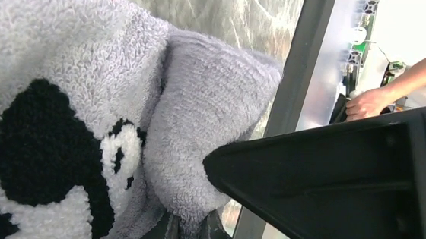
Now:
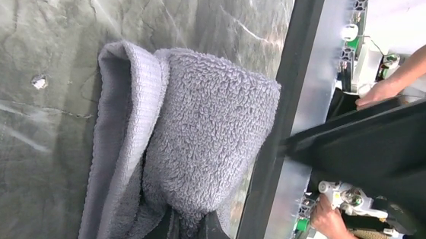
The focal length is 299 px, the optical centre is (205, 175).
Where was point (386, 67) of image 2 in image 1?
[392, 75]
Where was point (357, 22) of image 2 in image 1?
[366, 25]
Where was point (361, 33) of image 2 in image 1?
[369, 38]
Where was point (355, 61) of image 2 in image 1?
[361, 67]
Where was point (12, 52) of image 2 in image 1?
out of view
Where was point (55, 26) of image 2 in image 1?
out of view
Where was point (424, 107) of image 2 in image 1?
moved
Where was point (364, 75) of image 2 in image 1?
[368, 81]
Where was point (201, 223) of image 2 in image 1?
on the gripper
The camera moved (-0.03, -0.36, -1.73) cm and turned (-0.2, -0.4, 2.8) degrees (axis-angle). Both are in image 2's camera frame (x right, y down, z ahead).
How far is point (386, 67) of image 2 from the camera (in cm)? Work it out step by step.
Same point in image 1: (392, 75)
Lens distortion: small
Corrected for the turn = (392, 75) rotated by (0.2, 0.4, -2.8) degrees = (390, 64)
Parallax in x = 390 - 386 = 4 px, too small to triangulate
Depth ≈ 103.3 cm
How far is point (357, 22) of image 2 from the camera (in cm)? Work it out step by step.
Same point in image 1: (366, 25)
Lens distortion: small
Corrected for the turn = (366, 25) rotated by (0.2, 0.4, -2.8) degrees = (361, 15)
Parallax in y = 15 - 22 = -7 px, too small to triangulate
Depth ≈ 74.1 cm
